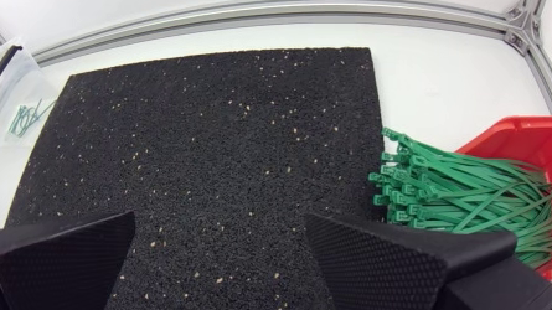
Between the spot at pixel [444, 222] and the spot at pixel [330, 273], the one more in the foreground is the spot at pixel [330, 273].
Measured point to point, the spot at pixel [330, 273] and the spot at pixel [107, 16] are 658 millimetres apart.
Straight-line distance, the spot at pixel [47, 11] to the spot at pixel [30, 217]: 502 millimetres.
